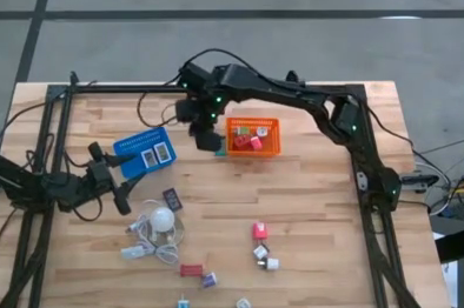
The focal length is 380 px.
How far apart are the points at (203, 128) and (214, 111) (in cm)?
6.6
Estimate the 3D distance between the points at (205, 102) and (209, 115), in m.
0.036
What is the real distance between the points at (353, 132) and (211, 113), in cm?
32.5
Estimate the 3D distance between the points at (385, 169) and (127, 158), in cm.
62.1
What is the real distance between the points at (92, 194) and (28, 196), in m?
0.140
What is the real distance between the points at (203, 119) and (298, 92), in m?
0.263
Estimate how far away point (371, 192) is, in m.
0.916
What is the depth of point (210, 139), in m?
0.920
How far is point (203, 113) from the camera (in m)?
0.910
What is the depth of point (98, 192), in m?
0.864
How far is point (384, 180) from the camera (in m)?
0.884
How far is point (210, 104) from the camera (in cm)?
89.1
